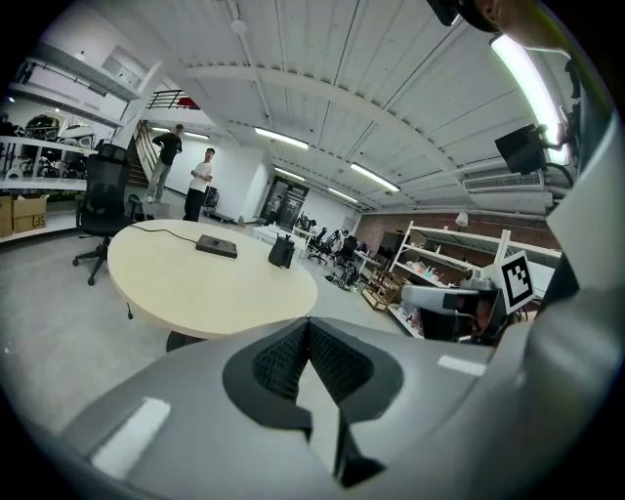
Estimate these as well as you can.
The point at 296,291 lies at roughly 2 ft from the camera.
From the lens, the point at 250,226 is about 18 ft away.
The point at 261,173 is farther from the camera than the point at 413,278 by 7 ft.
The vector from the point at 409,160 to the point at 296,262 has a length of 10 ft.
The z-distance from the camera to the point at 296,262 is 3 ft.
